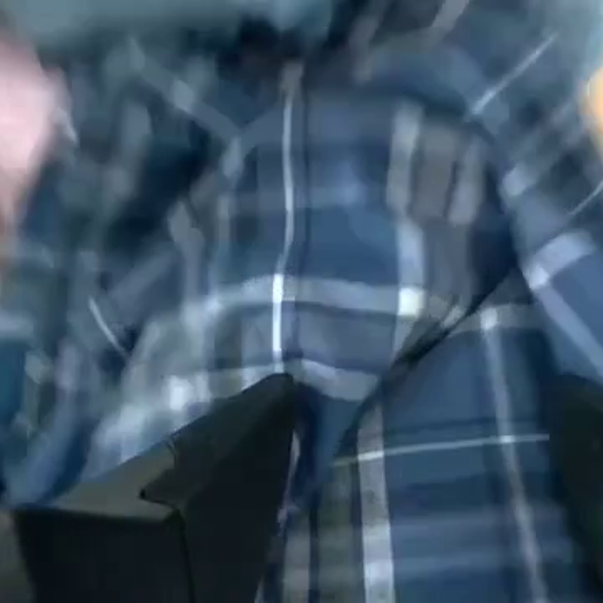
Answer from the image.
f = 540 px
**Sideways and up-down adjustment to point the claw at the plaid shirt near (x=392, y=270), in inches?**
Slide 0.3 in to the left and 1.0 in up.

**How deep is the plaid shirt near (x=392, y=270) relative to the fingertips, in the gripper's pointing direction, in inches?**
0.3 in from the fingertips.

